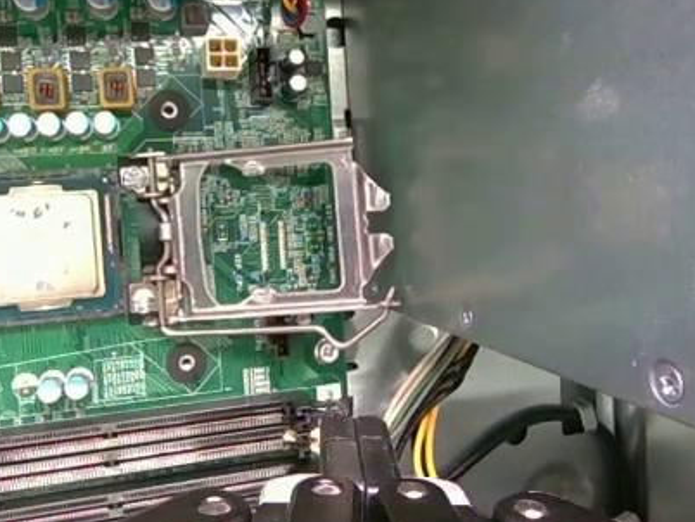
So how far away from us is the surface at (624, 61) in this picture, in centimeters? 10.1 centimeters
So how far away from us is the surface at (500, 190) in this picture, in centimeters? 13.8 centimeters
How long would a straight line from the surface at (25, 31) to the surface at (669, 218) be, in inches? 6.8 inches
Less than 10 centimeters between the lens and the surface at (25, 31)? No
